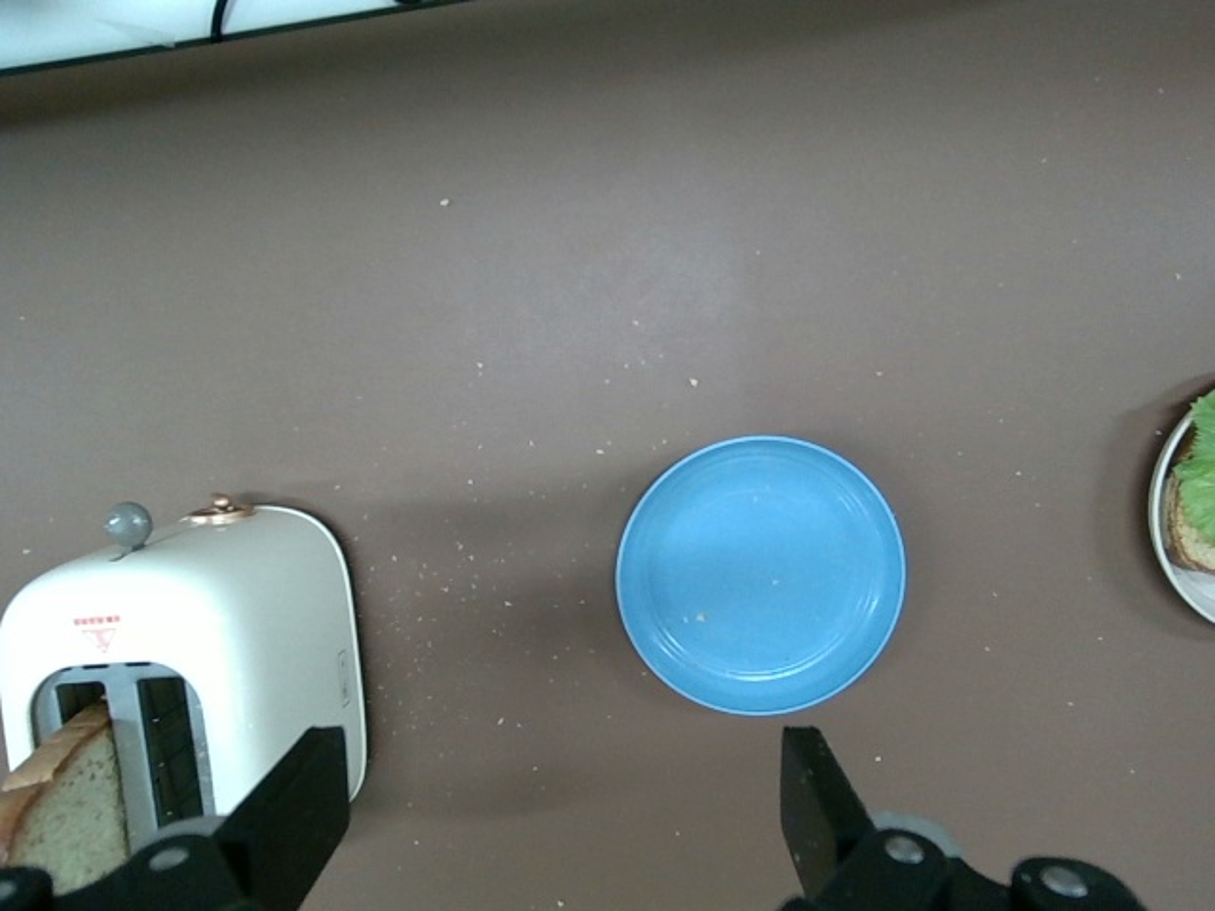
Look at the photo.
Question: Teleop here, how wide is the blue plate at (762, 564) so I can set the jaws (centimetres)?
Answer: 19.9 centimetres

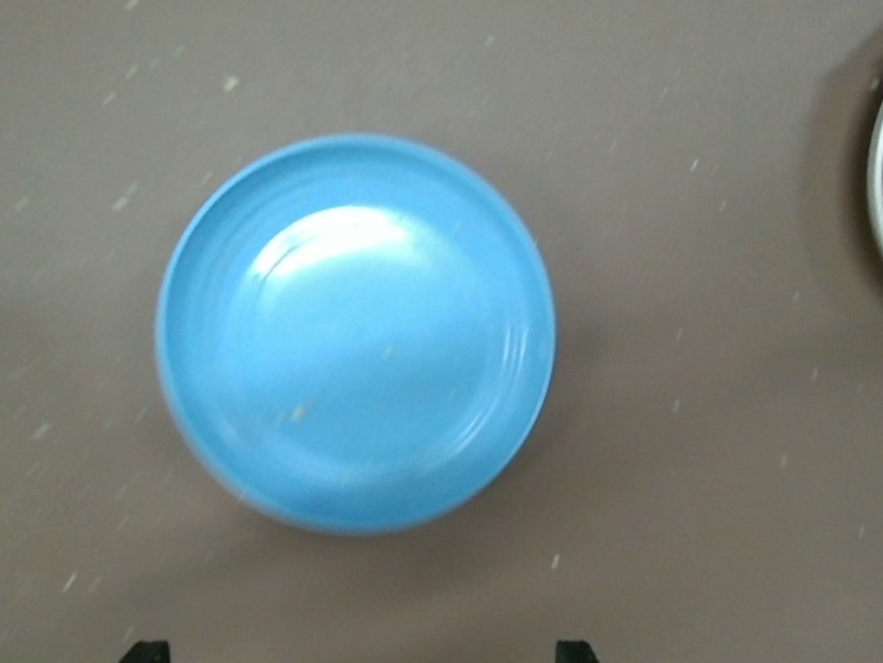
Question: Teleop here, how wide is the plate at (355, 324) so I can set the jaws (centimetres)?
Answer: 20.0 centimetres

